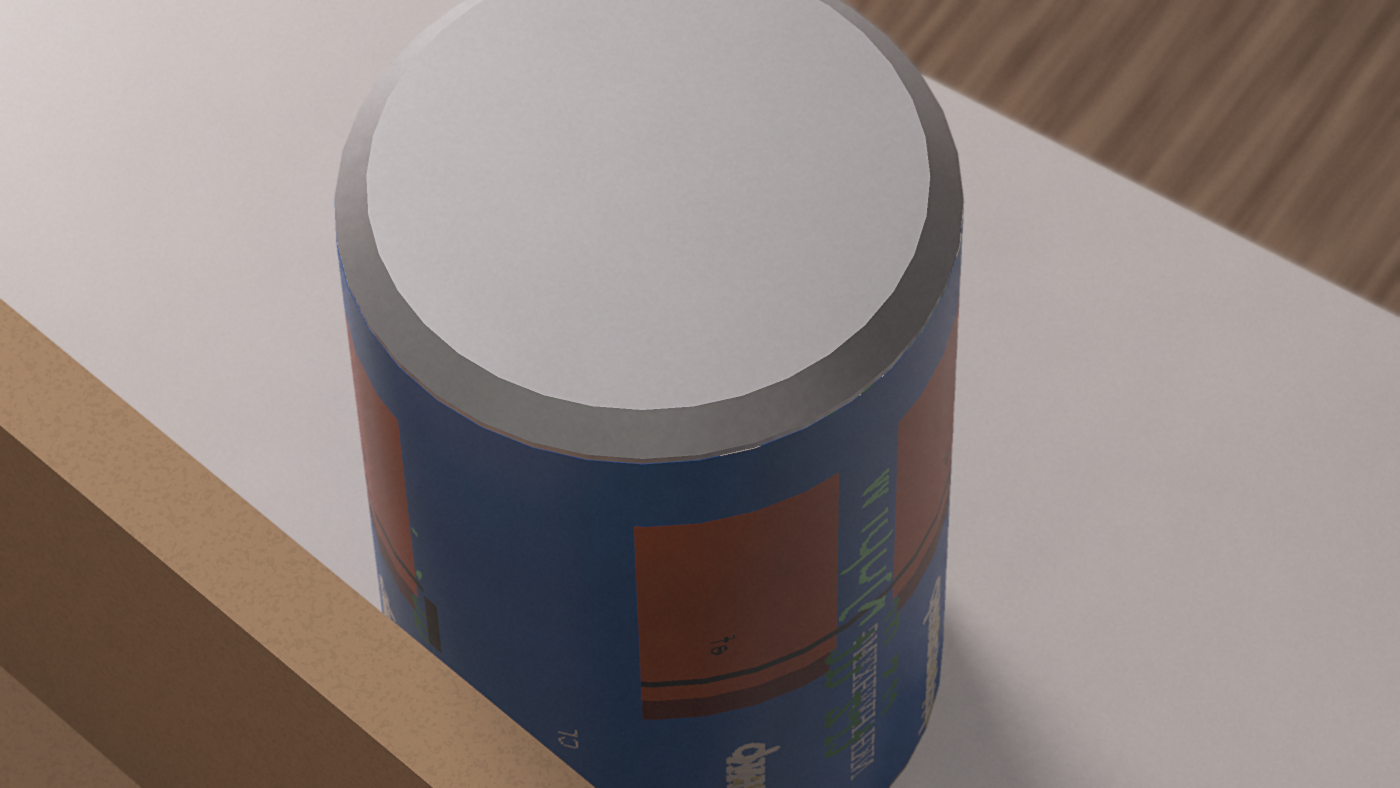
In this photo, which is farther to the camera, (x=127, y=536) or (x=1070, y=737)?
(x=1070, y=737)

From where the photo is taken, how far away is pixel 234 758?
0.65 meters

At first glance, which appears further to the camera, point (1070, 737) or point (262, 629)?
point (1070, 737)

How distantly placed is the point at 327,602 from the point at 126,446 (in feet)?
0.11

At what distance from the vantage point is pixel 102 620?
650mm

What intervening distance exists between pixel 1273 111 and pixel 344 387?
2.712ft

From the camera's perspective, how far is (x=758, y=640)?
24.62 inches

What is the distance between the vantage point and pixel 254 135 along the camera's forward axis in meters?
0.75

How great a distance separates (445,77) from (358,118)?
0.038 ft

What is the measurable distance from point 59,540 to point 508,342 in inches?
3.12

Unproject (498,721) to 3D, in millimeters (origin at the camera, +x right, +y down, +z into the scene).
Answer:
(-24, 38, 605)

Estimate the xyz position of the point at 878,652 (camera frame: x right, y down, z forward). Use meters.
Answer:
(0.022, 0.032, 0.647)

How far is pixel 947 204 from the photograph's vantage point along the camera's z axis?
23.84 inches

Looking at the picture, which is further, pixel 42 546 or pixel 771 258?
pixel 42 546

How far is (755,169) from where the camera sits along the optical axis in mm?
606

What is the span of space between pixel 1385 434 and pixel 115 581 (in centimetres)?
18.5

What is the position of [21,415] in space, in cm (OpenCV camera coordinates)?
(-8.3, 0.3, 63.0)

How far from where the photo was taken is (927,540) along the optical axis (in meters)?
0.64

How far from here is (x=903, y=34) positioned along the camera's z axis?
1534 mm

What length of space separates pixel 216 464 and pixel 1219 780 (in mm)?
145

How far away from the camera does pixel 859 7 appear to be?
1540mm
